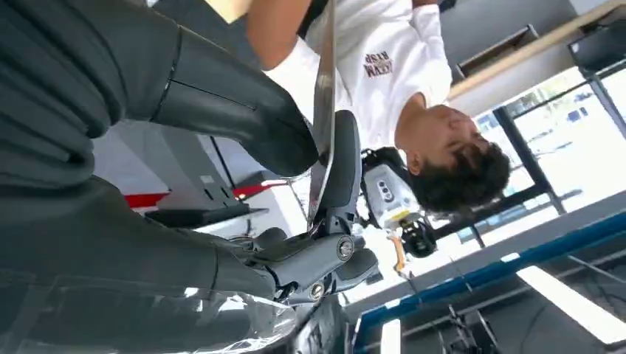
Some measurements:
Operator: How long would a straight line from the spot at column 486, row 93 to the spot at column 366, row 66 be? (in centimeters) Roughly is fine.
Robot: 230
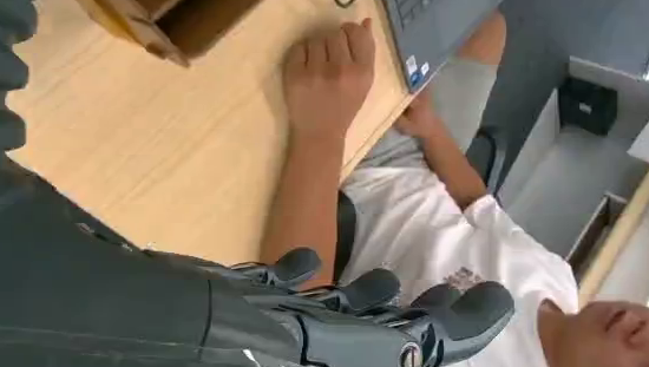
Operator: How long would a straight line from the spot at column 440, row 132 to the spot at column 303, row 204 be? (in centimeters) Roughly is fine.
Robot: 49
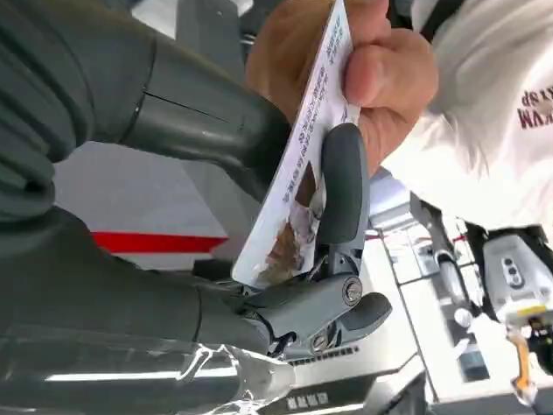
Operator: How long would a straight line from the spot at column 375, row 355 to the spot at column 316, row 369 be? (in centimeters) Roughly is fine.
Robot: 88
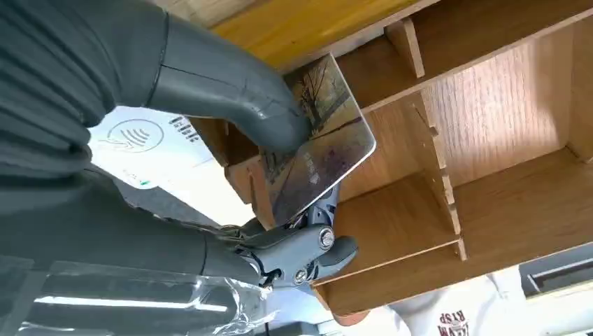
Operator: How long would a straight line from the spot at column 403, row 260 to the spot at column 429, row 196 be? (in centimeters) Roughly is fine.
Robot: 5
